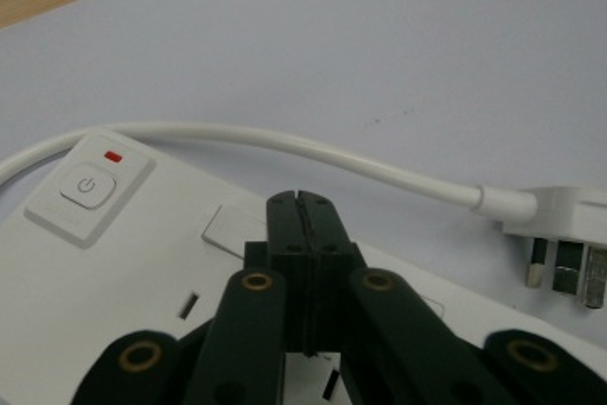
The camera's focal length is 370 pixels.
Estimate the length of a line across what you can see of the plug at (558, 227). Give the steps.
True size: about 3.4 cm
Endpoints: (558, 188), (558, 291)
Size in pixels = 291 - 188 = 103 px
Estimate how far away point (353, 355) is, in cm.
7.2
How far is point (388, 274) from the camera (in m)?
0.074
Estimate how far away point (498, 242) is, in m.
0.140
